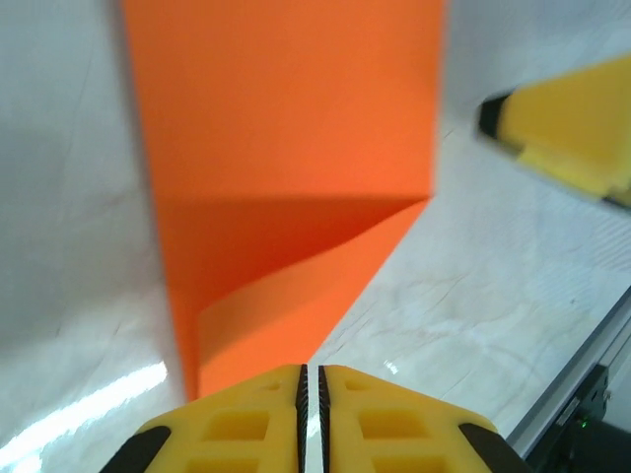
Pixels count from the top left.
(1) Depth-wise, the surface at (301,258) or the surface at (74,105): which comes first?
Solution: the surface at (74,105)
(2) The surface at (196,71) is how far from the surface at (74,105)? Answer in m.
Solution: 0.036 meters
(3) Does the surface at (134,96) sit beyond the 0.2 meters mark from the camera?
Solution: no
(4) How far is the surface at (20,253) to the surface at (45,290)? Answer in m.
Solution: 0.011 meters
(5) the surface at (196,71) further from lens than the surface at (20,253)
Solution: yes
